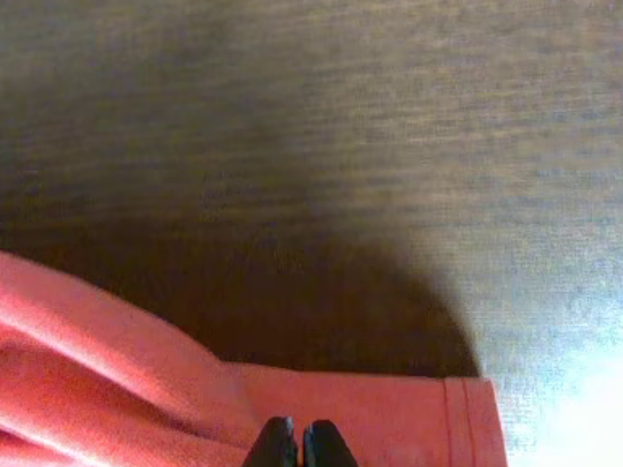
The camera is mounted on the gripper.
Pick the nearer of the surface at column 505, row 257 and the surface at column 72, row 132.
surface at column 505, row 257
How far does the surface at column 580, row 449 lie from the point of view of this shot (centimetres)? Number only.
18.8
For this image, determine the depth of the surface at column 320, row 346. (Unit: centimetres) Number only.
20.5
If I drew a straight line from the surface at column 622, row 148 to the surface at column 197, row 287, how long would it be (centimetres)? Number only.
15.8
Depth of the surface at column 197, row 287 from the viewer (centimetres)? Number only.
21.3
